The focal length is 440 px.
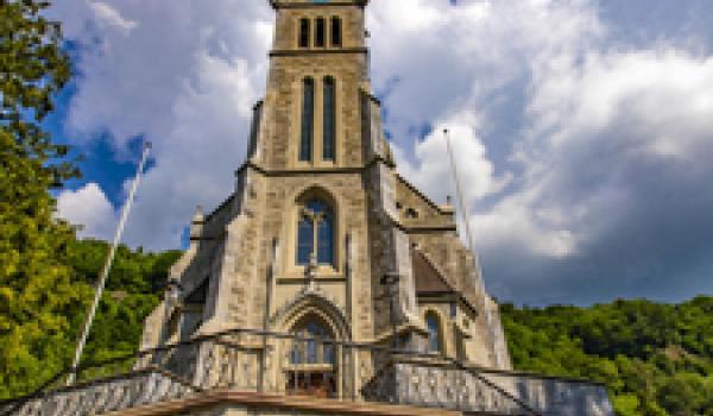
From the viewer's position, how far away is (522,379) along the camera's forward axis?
9.14 meters

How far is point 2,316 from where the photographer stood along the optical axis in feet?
31.6

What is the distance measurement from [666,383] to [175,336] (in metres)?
83.2

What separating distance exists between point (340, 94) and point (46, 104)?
1216 centimetres

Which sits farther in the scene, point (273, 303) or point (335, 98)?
point (335, 98)

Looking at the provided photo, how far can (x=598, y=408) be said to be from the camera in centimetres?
859

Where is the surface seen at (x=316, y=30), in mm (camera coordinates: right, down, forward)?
(-2204, -9837, 24562)

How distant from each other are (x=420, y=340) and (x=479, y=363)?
184 inches

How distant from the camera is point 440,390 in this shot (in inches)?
336

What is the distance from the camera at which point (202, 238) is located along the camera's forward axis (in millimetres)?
20234

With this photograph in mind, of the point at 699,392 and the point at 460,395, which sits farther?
the point at 699,392

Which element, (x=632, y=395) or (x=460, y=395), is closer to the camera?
(x=460, y=395)

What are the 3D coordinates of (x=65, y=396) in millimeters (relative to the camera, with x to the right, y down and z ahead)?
(-5378, 3486, 8211)

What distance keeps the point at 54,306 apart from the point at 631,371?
269 ft

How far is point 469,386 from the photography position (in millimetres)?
8828

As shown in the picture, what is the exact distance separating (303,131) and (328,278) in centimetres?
768

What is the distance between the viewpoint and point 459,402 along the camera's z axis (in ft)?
27.2

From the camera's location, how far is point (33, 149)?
11.5 metres

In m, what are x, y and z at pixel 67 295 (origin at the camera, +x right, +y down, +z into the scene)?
(-7.67, 2.32, 11.77)

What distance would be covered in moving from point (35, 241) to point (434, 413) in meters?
10.1

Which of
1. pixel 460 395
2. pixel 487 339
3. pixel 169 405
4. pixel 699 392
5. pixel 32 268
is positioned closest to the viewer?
pixel 169 405

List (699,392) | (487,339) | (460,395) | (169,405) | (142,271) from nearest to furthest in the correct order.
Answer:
(169,405)
(460,395)
(487,339)
(142,271)
(699,392)

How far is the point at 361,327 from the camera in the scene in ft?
47.1
